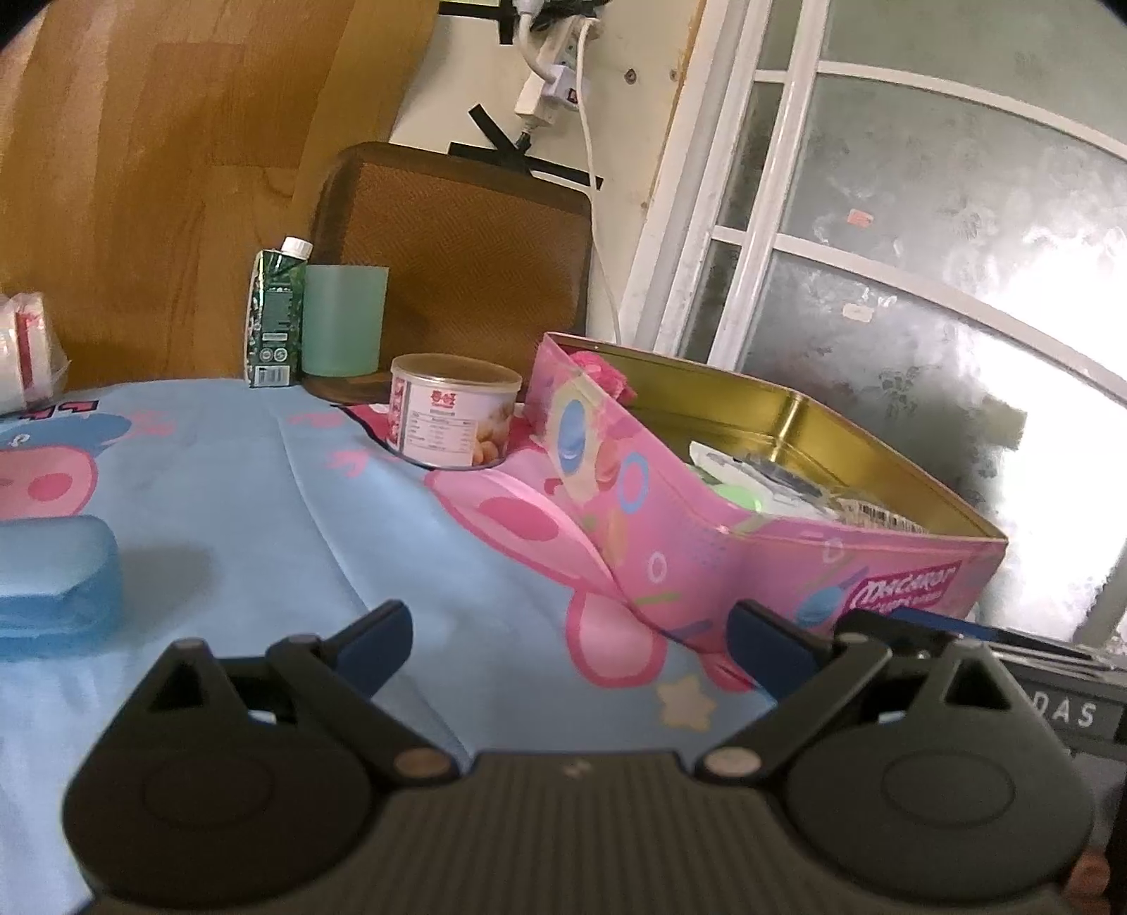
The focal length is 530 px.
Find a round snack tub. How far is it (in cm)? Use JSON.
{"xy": [451, 415], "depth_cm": 30.2}
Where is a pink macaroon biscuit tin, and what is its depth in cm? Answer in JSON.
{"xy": [634, 507], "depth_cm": 24.1}
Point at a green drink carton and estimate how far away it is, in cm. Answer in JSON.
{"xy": [275, 317], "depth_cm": 38.1}
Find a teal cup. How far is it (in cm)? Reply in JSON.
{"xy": [344, 320], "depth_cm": 41.7}
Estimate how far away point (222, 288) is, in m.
0.389
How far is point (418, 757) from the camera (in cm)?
6.0
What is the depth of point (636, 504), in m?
0.240
